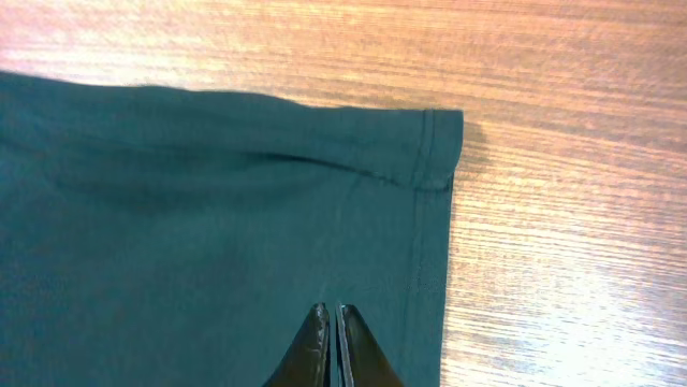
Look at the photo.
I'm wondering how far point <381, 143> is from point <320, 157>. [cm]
3.5 cm
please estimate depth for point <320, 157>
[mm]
196 mm
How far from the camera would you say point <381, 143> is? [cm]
18.9 cm
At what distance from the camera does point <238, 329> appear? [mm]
187 mm
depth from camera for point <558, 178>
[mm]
183 mm
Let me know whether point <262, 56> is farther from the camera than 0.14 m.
yes
